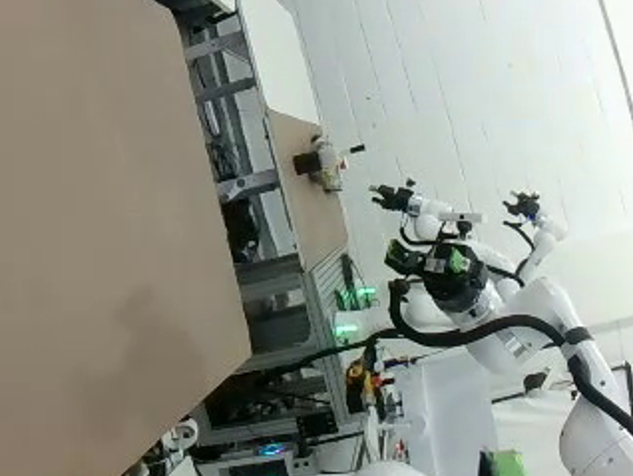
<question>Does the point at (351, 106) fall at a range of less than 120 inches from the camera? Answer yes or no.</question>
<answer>No</answer>
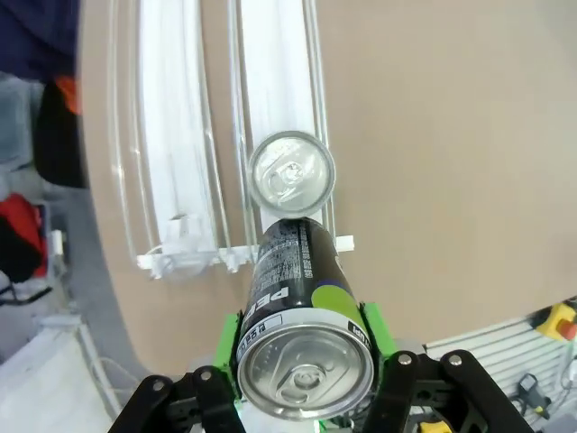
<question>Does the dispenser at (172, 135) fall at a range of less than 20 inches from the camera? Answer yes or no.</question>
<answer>Yes</answer>
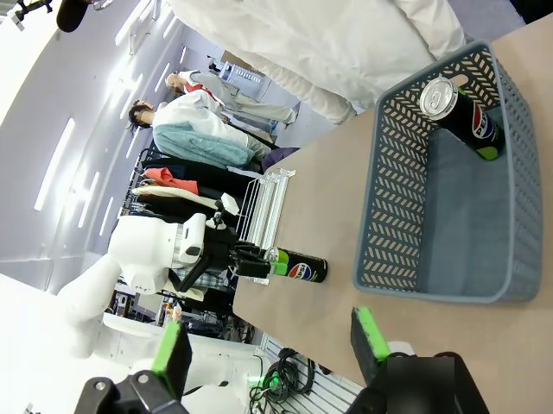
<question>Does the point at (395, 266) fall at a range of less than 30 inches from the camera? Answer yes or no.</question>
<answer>Yes</answer>
